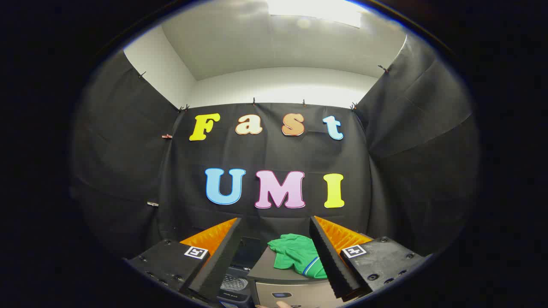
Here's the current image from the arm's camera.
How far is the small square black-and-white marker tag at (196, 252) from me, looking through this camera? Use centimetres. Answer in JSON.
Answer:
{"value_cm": 5.7}
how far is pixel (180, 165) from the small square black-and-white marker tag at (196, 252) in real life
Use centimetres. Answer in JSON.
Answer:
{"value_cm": 123.1}
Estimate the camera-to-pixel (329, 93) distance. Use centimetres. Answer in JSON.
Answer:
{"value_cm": 149.2}
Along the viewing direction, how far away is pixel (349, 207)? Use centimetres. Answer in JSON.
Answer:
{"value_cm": 88.6}
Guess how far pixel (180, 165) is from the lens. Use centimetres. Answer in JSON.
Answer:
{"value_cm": 99.9}
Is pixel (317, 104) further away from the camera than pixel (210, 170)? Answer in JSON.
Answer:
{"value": true}
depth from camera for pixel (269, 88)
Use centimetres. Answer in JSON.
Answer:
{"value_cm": 156.7}
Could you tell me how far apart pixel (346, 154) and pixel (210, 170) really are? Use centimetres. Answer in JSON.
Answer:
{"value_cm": 109.1}
